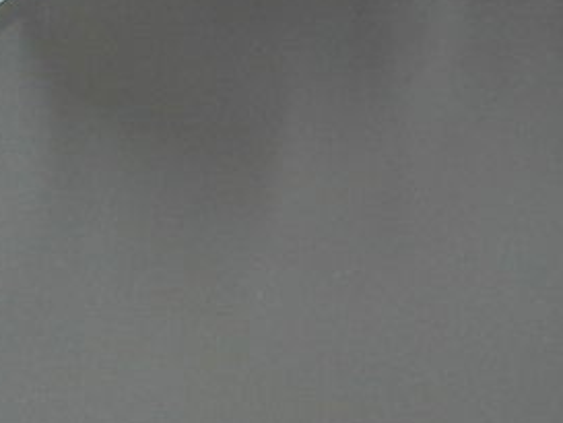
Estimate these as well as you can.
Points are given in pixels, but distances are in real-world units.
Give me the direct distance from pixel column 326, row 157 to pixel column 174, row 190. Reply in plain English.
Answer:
Around 6.3 cm, point to point.
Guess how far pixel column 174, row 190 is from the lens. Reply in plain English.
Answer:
Close to 39.0 cm.
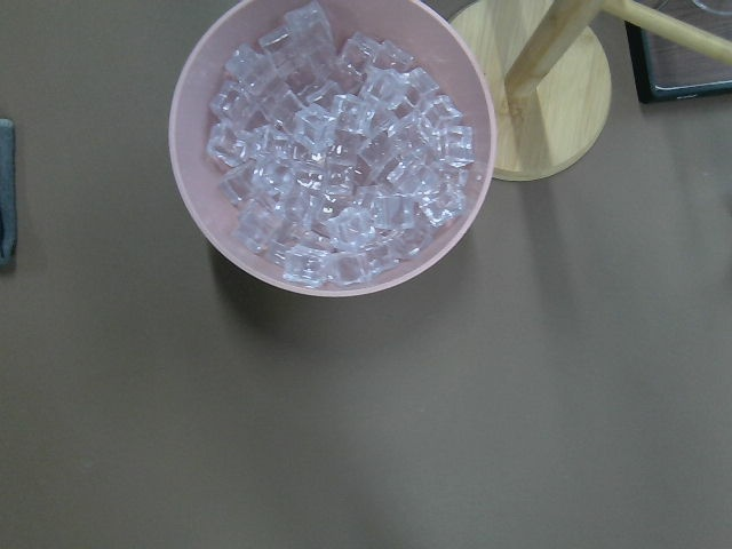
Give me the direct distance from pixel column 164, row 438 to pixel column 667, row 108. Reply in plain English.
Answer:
Around 48.1 cm, point to point.
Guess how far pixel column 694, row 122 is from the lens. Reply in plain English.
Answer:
Close to 43.4 cm.
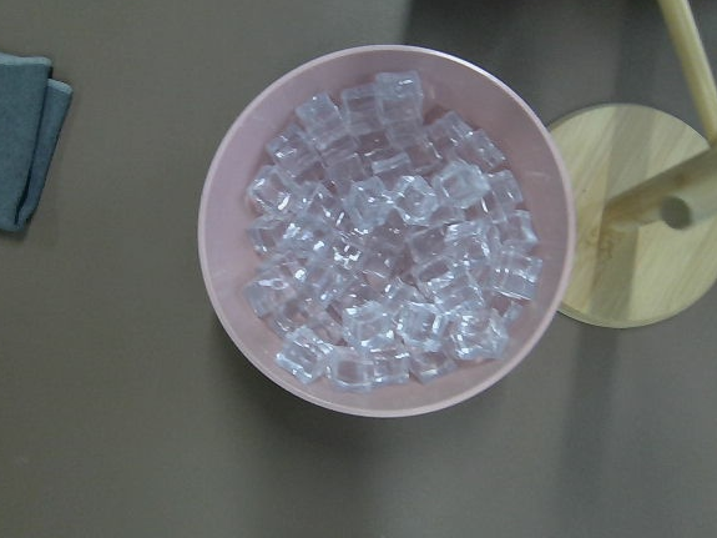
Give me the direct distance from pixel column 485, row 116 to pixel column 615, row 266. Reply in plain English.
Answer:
Around 13.9 cm, point to point.
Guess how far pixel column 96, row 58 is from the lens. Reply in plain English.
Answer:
Close to 42.4 cm.
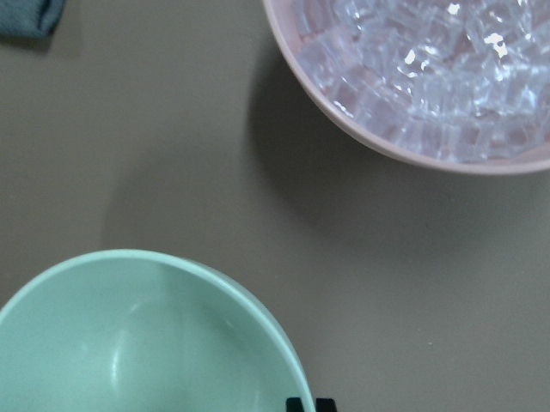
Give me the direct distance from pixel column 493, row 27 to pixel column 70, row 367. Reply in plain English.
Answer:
Around 26.6 cm, point to point.
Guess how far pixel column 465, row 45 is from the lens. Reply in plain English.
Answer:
Close to 19.8 cm.
